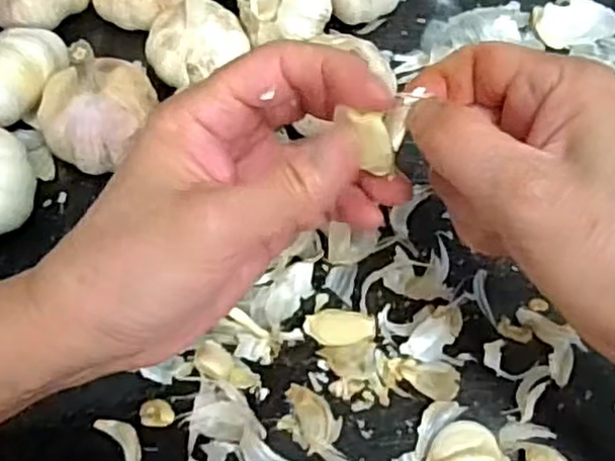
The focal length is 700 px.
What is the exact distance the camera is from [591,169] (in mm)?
197

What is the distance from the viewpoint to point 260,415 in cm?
31.2

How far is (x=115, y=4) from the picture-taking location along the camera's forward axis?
1.265 feet

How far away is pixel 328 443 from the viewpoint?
30.3 cm

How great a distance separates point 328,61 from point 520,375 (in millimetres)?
175

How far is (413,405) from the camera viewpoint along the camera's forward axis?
311 mm

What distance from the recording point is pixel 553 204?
0.193 metres

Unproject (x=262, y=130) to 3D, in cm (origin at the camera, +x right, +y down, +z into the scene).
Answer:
(-1.5, -3.7, 25.7)

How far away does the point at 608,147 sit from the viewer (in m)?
0.198

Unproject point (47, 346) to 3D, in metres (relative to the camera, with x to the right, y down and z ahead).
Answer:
(-0.079, 0.035, 0.226)

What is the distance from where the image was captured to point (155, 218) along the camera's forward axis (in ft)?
0.699

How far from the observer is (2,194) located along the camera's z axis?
33.0 centimetres

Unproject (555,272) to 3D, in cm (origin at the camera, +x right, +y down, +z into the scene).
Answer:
(7.1, 1.2, 19.7)
